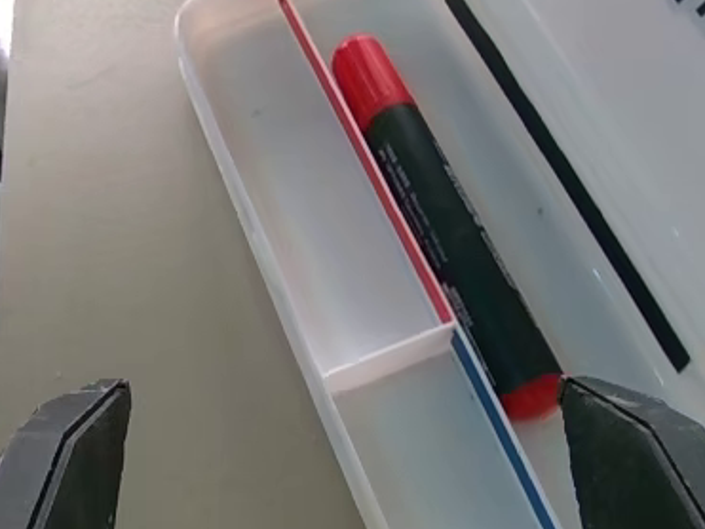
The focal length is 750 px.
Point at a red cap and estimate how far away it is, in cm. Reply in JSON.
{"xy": [367, 78], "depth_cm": 21.3}
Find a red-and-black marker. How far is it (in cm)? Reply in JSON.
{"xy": [491, 307], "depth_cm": 18.2}
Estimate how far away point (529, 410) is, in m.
0.181
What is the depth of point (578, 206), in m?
0.197
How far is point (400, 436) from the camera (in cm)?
19.0
